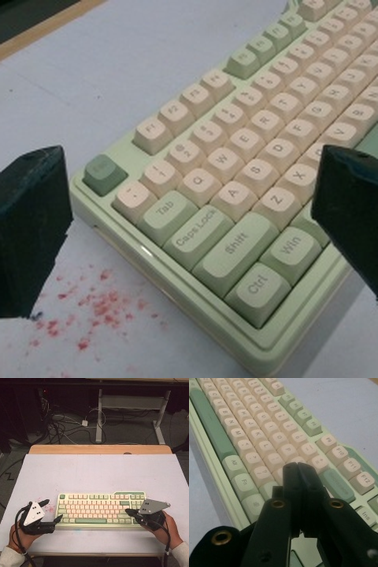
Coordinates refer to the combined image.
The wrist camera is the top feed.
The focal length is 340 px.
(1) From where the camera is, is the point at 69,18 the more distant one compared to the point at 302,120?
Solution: yes
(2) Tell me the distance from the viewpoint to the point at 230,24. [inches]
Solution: 13.6
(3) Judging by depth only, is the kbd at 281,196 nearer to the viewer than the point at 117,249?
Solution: yes
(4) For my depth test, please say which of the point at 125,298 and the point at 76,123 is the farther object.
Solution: point at 76,123
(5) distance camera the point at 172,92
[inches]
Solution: 11.3
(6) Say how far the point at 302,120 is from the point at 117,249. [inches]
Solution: 5.0
